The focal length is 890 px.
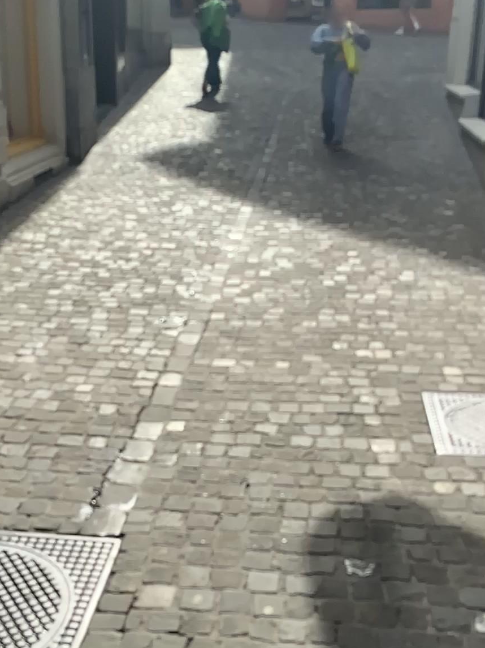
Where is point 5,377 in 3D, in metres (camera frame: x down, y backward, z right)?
(0.25, -4.10, -1.10)

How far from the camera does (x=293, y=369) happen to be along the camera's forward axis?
4269 mm

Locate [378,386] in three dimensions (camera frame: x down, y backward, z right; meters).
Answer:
(0.29, -4.06, 0.63)

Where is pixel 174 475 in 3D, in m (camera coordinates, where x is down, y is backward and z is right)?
(0.56, -3.28, -0.25)

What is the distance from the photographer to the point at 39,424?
3.66 metres

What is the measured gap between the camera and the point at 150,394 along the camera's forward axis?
3.98 m

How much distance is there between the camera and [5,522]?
2.96 metres

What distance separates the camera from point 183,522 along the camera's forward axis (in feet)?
9.77

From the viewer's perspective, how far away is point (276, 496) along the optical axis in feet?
10.3

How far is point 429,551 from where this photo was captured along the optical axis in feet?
9.17

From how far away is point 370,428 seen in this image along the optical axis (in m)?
3.65

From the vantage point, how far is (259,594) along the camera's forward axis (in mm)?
2594
